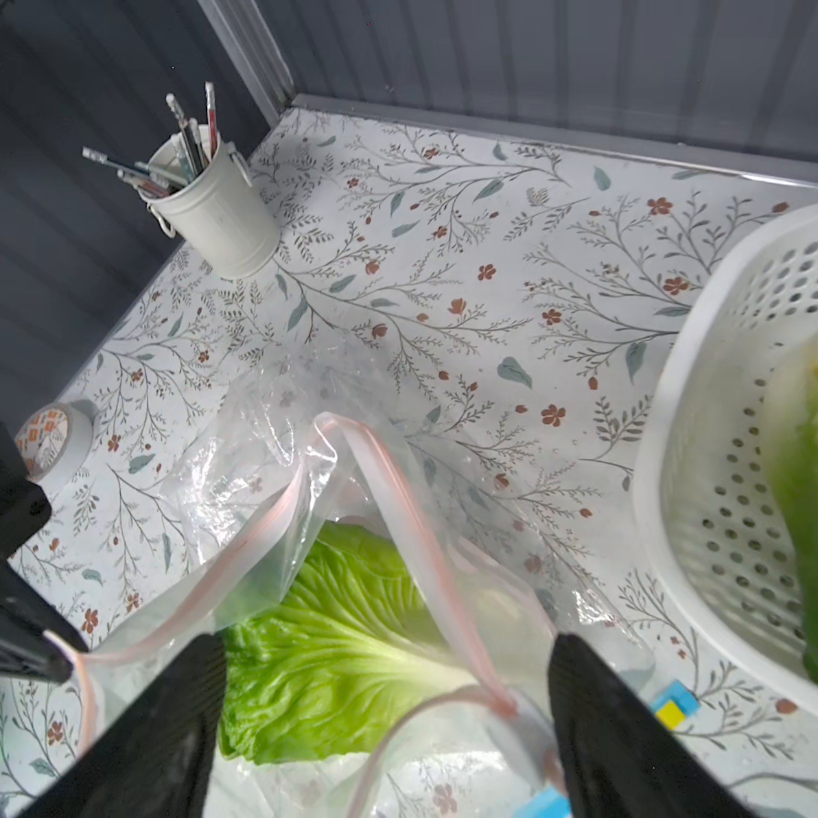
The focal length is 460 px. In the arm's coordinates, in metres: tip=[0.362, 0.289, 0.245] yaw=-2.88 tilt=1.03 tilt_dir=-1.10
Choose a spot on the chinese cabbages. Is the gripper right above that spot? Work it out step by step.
Chinese cabbages: at (344, 635)
Where the gripper would land: (514, 680)
Error right in the image ≈ -0.068 m
Error up in the image ≈ 0.016 m
Image right, in the arm's axes = (cos(yaw), sin(yaw)) = (cos(-2.88), sin(-2.88)) = (-0.966, -0.259)
Image up, in the arm's axes = (-sin(yaw), cos(yaw)) = (0.259, -0.966)
Move = error right × image right + error up × image up = -0.068 × (-0.966, -0.259) + 0.016 × (0.259, -0.966) = (0.070, 0.002) m
New position = tip + move = (0.362, 0.289) + (0.070, 0.002) = (0.432, 0.291) m
Distance to move = √(0.070² + 0.002²) = 0.070 m
Lined up (within 0.02 m)? 0.070 ≥ 0.02, so no
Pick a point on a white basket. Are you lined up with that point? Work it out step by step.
White basket: at (672, 422)
Where the gripper would land: (514, 680)
Error right in the image ≈ 0.101 m
Error up in the image ≈ 0.106 m
Image right, in the arm's axes = (cos(yaw), sin(yaw)) = (cos(-2.88), sin(-2.88)) = (-0.966, -0.259)
Image up, in the arm's axes = (-sin(yaw), cos(yaw)) = (0.259, -0.966)
Move = error right × image right + error up × image up = 0.101 × (-0.966, -0.259) + 0.106 × (0.259, -0.966) = (-0.070, -0.129) m
New position = tip + move = (0.362, 0.289) + (-0.070, -0.129) = (0.292, 0.160) m
Distance to move = √((-0.070)² + (-0.129)²) = 0.147 m
Lined up (within 0.02 m)? 0.147 ≥ 0.02, so no
